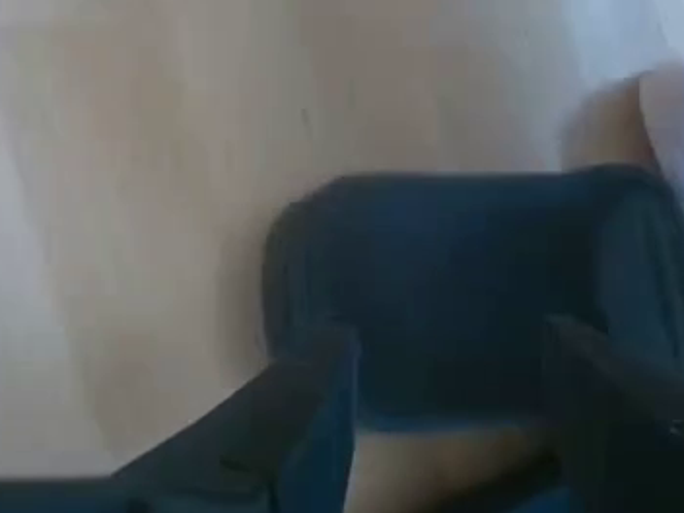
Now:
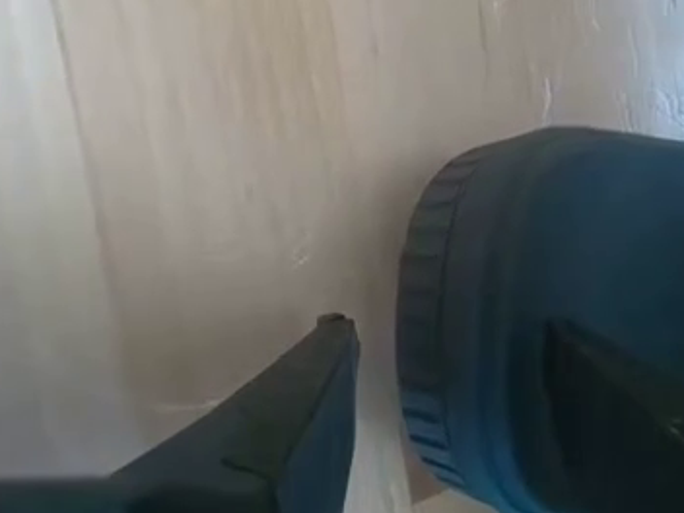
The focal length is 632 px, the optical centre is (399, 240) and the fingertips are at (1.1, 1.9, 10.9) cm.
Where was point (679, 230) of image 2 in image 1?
[450, 227]
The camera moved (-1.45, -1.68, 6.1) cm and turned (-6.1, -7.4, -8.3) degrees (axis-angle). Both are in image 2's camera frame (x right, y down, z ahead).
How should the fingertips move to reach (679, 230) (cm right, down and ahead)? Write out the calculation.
In image 1: (450, 227)
Lens distortion: small
With the camera's turn undone = (450, 227) rotated by (6.1, 7.4, 8.3) degrees = (540, 172)
Shift in x = 540 - 679 = -139 px
Pixels from centre = 540 - 399 = 141 px
Depth = (focal length × move right - pixels from centre × move ahead) / shift = (632 × (-1.45) - 141 × 6.1) / (-139) = (-916.4 - 860.1) / (-139) = -1776.5 / (-139) = 12.8 cm
Right of the camera = (x - centre x) × depth / focal length = (679 - 399) × 12.8 / 632 = 5.7 cm
Down from the camera = (y - centre y) × depth / focal length = (230 - 240) × 12.8 / 632 = -0.2 cm
Offset = (right, down, depth) - fingertips = (5.7, -0.2, 12.8) - (1.1, 1.9, 10.9) = (4.6, -2.1, 1.9) cm
Between the fingers? no
